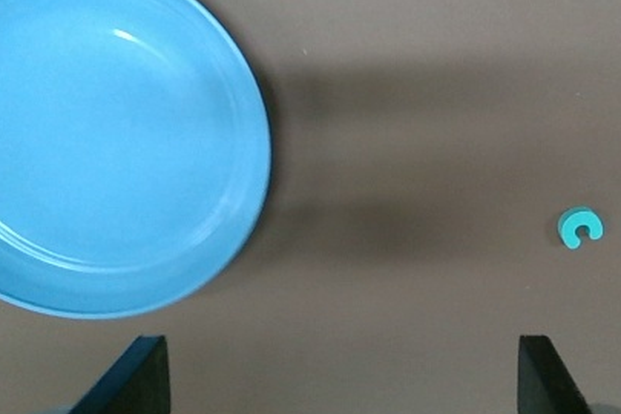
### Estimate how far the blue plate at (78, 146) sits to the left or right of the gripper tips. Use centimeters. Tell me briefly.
15.5 cm left, more or less.

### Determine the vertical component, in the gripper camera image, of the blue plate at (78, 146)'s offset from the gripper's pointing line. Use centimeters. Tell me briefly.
Go 3.6 cm up.

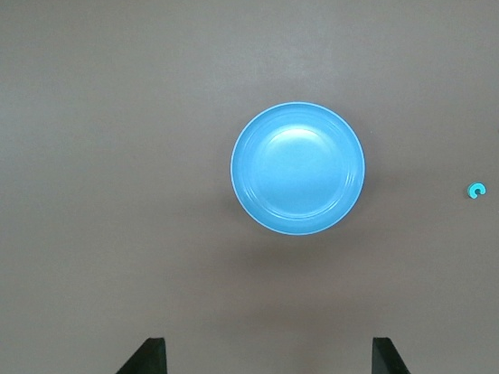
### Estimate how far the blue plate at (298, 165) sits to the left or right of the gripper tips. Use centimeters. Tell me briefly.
2.0 cm right, more or less.

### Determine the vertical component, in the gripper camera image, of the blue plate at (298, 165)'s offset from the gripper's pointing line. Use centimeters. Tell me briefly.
Go 10.1 cm up.

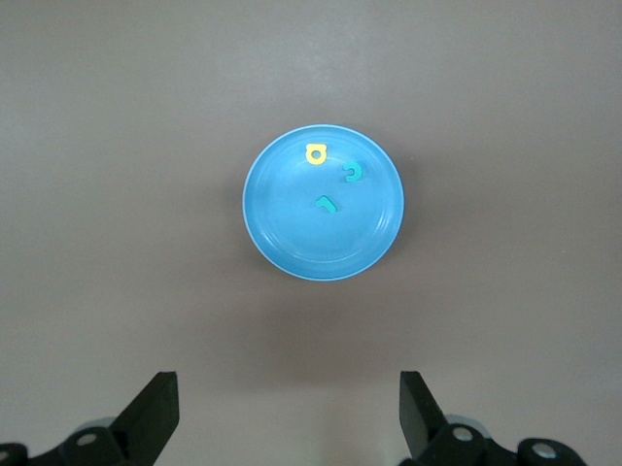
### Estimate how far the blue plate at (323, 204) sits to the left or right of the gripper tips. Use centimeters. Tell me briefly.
2.1 cm right, more or less.

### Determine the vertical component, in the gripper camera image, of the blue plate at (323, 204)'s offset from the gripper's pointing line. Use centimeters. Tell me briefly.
Go 7.6 cm up.

